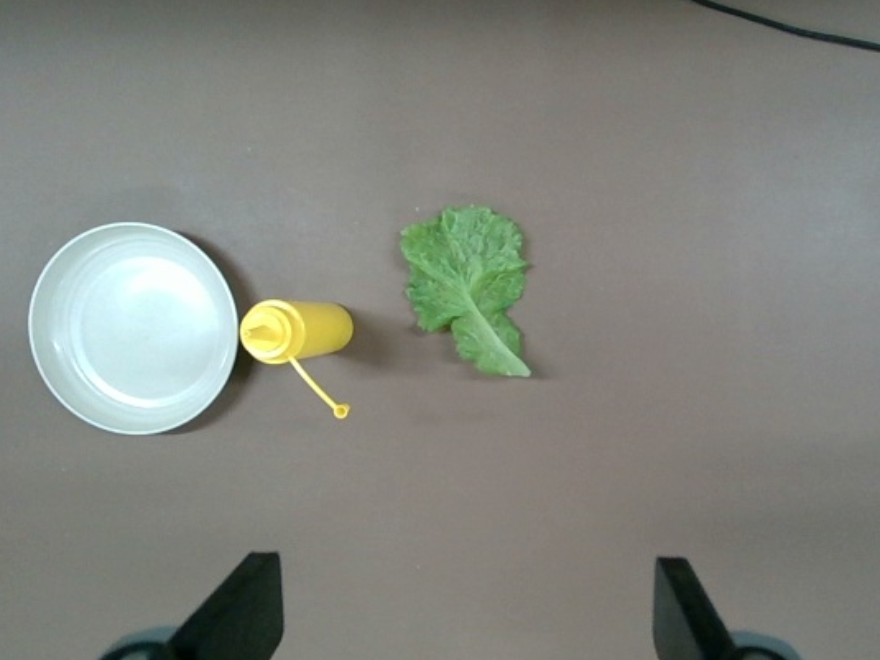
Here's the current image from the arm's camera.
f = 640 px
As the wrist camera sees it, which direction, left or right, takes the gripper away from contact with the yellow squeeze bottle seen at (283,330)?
right
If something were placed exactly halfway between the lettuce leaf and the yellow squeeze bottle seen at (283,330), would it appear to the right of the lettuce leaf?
no
